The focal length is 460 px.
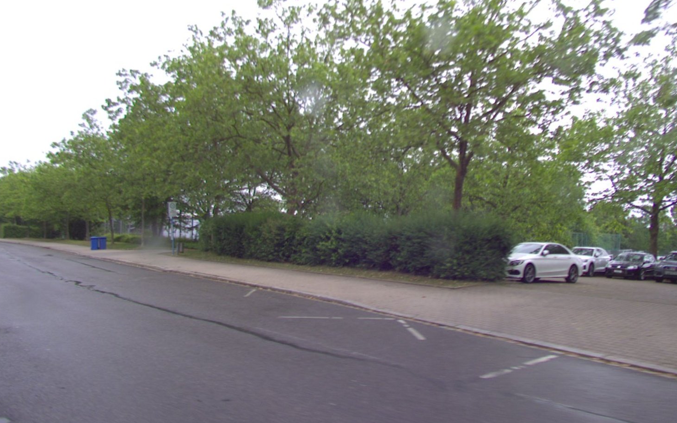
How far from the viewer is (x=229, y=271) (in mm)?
20141

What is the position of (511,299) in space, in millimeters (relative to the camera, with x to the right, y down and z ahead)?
(4054, 2007, 10499)

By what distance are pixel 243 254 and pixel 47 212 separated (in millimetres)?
45459

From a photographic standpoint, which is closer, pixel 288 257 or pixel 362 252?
pixel 362 252

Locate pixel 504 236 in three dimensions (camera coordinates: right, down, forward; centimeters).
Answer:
(505, 75, 1369)

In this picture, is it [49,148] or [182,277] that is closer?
[182,277]

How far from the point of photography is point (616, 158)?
25.5 m

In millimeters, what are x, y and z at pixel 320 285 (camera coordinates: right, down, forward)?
(-549, 2245, 14432)

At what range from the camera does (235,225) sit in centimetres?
2626

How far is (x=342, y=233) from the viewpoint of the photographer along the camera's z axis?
17.9 meters

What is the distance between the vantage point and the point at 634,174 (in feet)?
93.4

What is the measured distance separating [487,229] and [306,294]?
5582 millimetres

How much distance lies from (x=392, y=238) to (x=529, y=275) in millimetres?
4814

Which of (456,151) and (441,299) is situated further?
(456,151)

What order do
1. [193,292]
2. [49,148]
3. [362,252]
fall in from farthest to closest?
[49,148] > [362,252] > [193,292]

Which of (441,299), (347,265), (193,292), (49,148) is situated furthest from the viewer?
(49,148)

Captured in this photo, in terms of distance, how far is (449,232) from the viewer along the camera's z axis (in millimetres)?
13559

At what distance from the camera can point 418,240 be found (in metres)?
14.5

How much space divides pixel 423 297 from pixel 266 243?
12.6 m

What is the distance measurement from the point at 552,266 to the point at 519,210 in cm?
1589

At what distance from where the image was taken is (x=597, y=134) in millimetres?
25741

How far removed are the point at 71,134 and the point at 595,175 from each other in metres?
45.2

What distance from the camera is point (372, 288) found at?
1322cm
